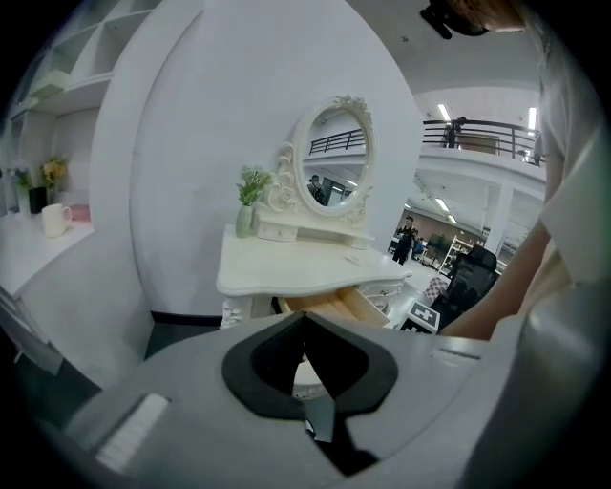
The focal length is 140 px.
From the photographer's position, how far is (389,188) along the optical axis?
1042 mm

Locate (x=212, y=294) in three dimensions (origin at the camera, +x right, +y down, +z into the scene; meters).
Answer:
(-0.588, 0.332, 0.781)

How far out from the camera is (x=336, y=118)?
25.97 inches

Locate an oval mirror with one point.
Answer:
(334, 158)

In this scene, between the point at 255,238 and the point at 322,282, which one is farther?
the point at 255,238

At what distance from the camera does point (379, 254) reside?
3.098 ft

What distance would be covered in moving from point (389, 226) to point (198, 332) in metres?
1.78

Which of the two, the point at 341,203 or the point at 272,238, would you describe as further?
the point at 341,203

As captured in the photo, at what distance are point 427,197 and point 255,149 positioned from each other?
529.4 centimetres

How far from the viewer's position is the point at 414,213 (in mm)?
4868

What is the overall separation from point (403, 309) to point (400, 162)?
194.1cm

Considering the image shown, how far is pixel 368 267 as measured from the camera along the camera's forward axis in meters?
0.64

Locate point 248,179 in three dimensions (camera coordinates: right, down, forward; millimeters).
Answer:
(-204, -222, 467)

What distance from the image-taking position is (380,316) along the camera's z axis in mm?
461

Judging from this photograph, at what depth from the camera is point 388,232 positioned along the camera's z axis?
1.25 metres

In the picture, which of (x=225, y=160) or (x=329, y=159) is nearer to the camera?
(x=225, y=160)

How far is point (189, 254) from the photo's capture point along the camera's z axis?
0.64 m

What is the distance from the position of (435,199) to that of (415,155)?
388.5 cm
